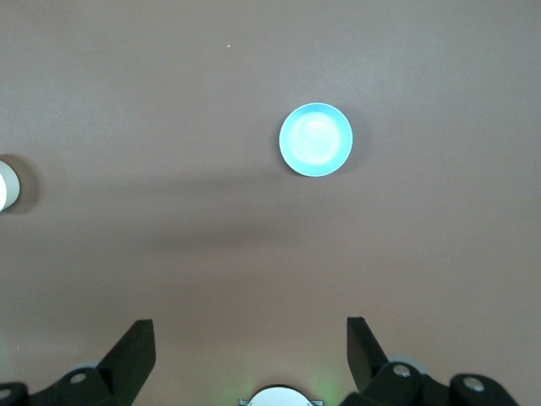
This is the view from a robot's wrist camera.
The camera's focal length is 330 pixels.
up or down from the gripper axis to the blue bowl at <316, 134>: Up.
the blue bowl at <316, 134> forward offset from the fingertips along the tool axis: 42 cm.
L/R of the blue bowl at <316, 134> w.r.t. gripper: Right.
